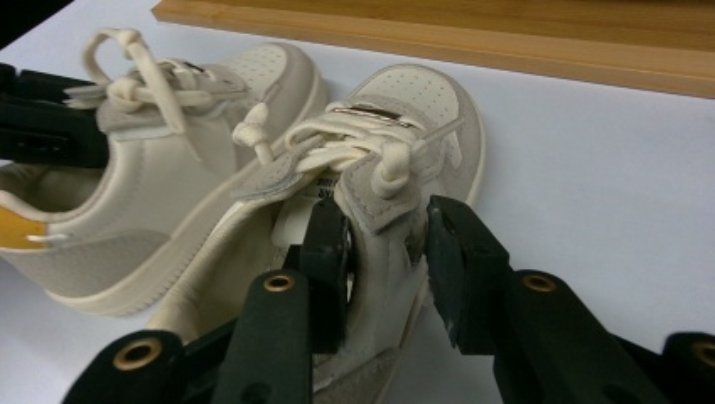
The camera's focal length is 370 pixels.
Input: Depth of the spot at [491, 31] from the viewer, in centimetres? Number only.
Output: 20.7
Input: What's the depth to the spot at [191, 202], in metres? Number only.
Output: 0.150
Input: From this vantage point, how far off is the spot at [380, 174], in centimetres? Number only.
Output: 8.9
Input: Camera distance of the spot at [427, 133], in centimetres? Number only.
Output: 11.9
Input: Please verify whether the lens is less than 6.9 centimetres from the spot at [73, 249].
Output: No.
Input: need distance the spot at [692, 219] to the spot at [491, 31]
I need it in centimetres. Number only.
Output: 13.5
